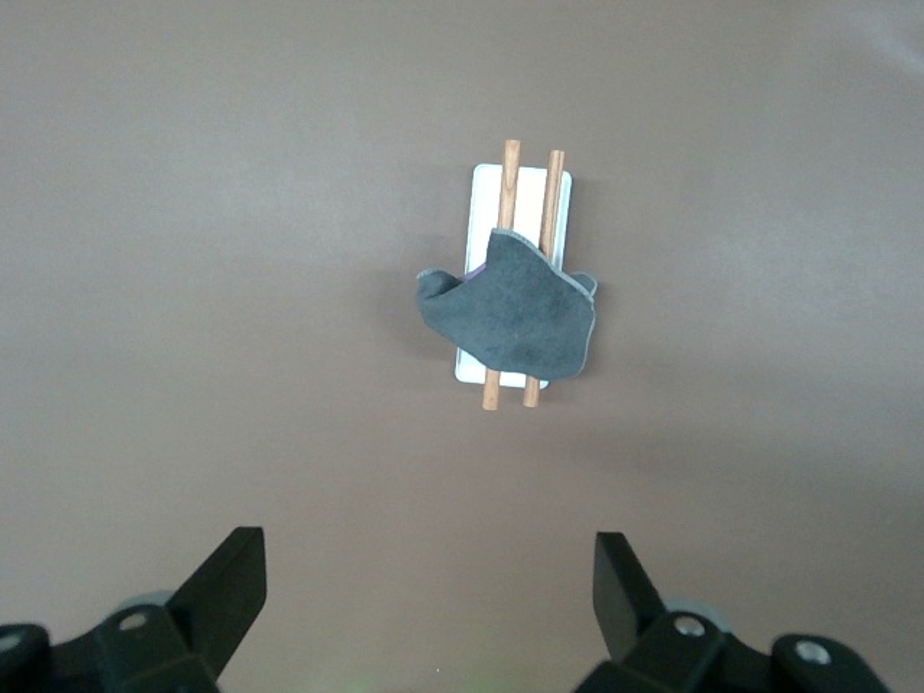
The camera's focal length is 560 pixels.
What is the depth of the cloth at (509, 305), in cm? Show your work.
Actual size ≈ 11.2 cm
Endpoints: (478, 359), (541, 252)
Apparent size = √((541 - 478)² + (359 - 252)²) = 124 px
Depth = focal length · actual size / apparent size = 560 · 11.2 / 124 = 50.6 cm
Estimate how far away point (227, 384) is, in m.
0.662
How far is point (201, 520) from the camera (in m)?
0.686
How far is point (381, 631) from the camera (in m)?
0.697
